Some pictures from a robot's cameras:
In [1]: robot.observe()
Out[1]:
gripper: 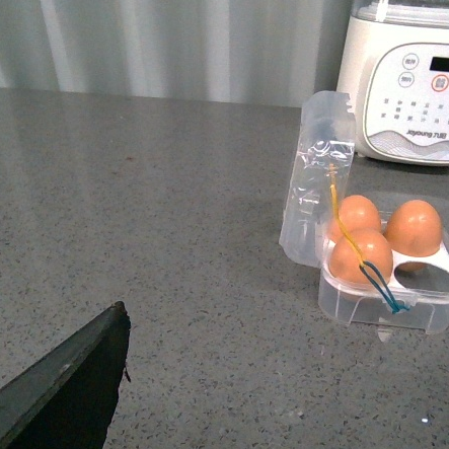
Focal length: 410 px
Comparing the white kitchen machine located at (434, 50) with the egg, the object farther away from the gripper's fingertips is the white kitchen machine.
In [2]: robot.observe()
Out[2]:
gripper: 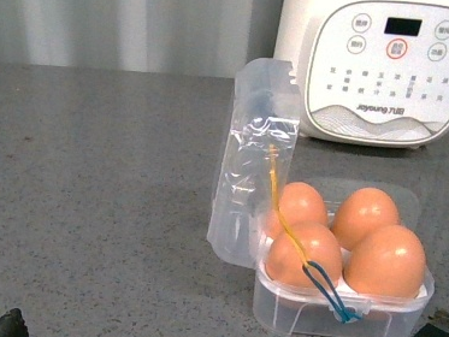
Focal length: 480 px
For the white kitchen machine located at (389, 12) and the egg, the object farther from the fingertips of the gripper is the white kitchen machine.
